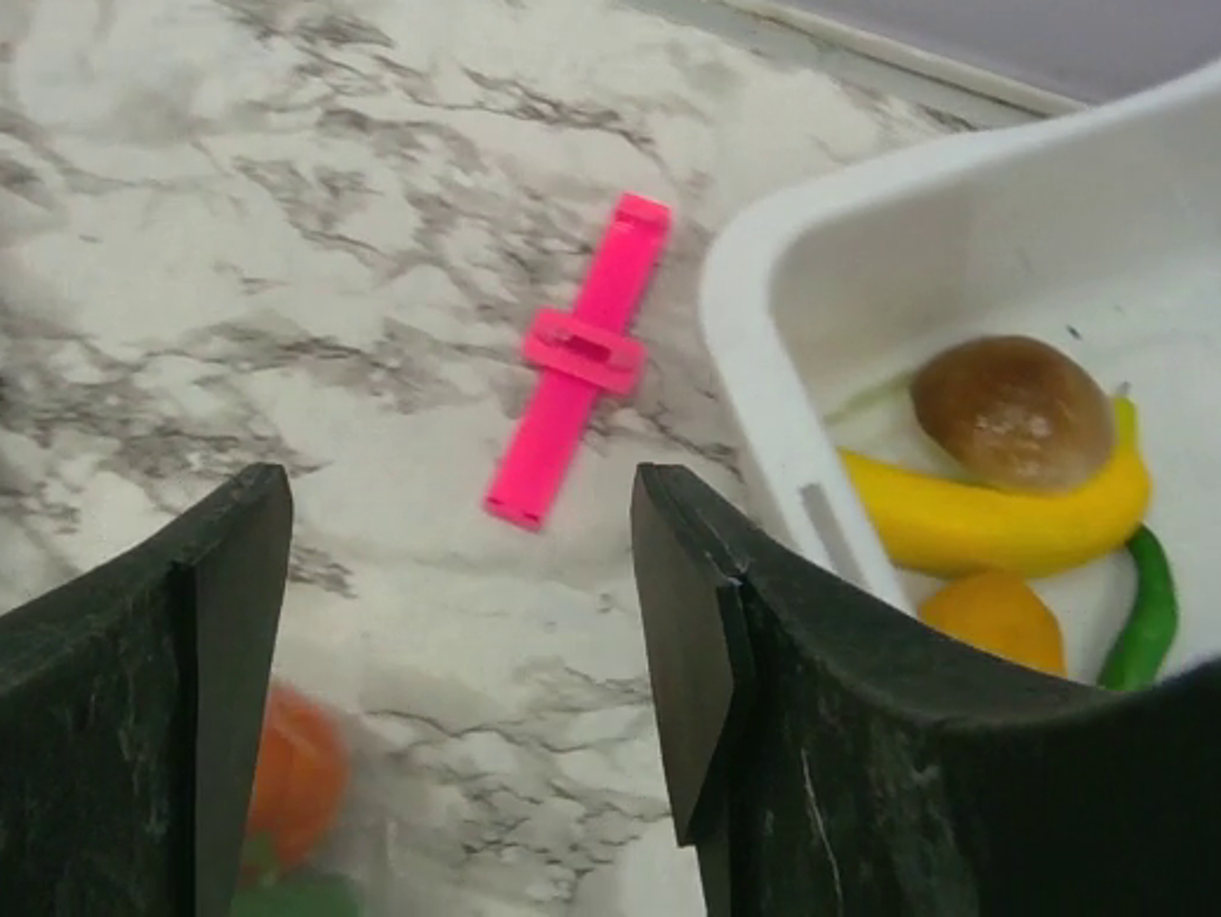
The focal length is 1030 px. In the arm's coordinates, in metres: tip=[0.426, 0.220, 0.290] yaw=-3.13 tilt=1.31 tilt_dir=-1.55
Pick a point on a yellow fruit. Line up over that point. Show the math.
Yellow fruit: pixel (984, 609)
Going straight down, the gripper lands at: (507, 698)
Gap right in the picture: about 0.169 m
Gap up in the picture: about 0.023 m
Picture right, in the arm's axes = (cos(yaw), sin(yaw)) = (cos(-3.13), sin(-3.13)) = (-1.000, -0.012)
Picture up, in the arm's axes = (-sin(yaw), cos(yaw)) = (0.012, -1.000)
Move = gap right * picture right + gap up * picture up = 0.169 * (-1.000, -0.012) + 0.023 * (0.012, -1.000) = (-0.169, -0.025) m
New position = tip + move = (0.426, 0.220) + (-0.169, -0.025) = (0.257, 0.195) m
Distance to move = sqrt((-0.169)^2 + (-0.025)^2) = 0.171 m
Lined up before the move (within 0.02 m)? 0.171 >= 0.02, so no
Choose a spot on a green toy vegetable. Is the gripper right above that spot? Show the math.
Green toy vegetable: pixel (1137, 656)
Going straight down, the gripper lands at: (507, 698)
Gap right in the picture: about 0.233 m
Gap up in the picture: about 0.009 m
Picture right, in the arm's axes = (cos(yaw), sin(yaw)) = (cos(-3.13), sin(-3.13)) = (-1.000, -0.012)
Picture up, in the arm's axes = (-sin(yaw), cos(yaw)) = (0.012, -1.000)
Move = gap right * picture right + gap up * picture up = 0.233 * (-1.000, -0.012) + 0.009 * (0.012, -1.000) = (-0.233, -0.012) m
New position = tip + move = (0.426, 0.220) + (-0.233, -0.012) = (0.193, 0.208) m
Distance to move = sqrt((-0.233)^2 + (-0.012)^2) = 0.233 m
Lined up (within 0.02 m)? 0.233 >= 0.02, so no
